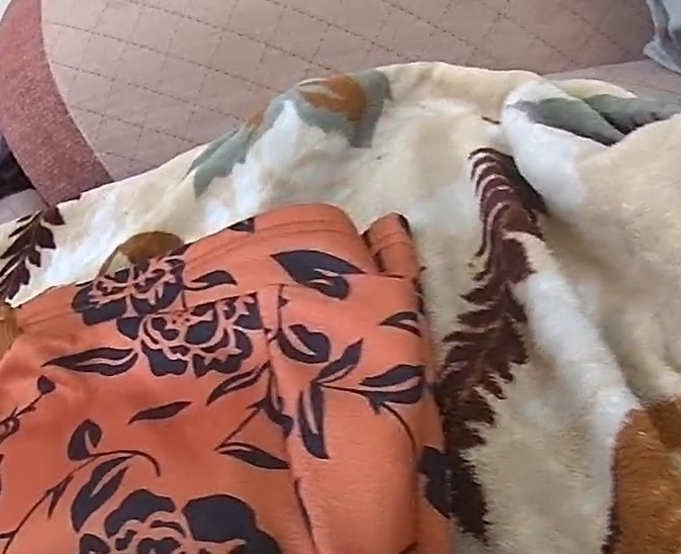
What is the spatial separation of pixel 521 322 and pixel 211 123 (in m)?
0.334

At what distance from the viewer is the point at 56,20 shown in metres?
0.470

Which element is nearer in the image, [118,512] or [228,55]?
[118,512]

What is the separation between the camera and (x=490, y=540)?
0.184m

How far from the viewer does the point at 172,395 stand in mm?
237

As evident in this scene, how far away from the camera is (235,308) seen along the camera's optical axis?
0.245m

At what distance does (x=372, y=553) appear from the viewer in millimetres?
151

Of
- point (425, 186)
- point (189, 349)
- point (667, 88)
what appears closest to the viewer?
point (189, 349)

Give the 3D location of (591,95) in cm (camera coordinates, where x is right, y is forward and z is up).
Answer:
(12.9, 30.3, 10.4)

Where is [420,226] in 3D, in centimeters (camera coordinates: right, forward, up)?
(3.8, 29.7, 2.5)

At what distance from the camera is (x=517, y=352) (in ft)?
0.775

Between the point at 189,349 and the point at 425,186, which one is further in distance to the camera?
the point at 425,186

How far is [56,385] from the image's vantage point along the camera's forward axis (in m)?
0.269

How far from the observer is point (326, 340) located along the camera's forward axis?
0.216 m

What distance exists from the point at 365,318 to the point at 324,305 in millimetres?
18

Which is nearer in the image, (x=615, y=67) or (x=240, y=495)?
(x=240, y=495)

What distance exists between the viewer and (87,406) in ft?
0.823

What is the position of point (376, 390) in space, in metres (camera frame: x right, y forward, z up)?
(0.011, 0.188, -0.035)

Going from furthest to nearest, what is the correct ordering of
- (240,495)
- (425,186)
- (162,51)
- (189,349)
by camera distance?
1. (162,51)
2. (425,186)
3. (189,349)
4. (240,495)

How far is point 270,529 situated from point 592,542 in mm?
104

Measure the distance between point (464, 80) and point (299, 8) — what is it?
157 millimetres

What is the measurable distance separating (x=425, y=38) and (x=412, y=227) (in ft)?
0.720

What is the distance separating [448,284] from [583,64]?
0.277 meters
